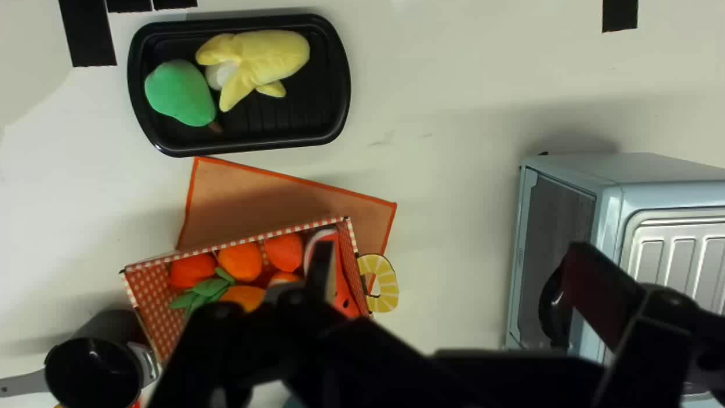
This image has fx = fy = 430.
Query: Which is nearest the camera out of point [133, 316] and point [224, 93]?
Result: Point [133, 316] and point [224, 93] differ in depth, and the closer of them is point [224, 93].
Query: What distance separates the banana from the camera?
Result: The distance between the lens and the banana is 18.8 inches.
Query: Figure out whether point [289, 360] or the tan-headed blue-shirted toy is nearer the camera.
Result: I don't see the tan-headed blue-shirted toy anywhere in the frame.
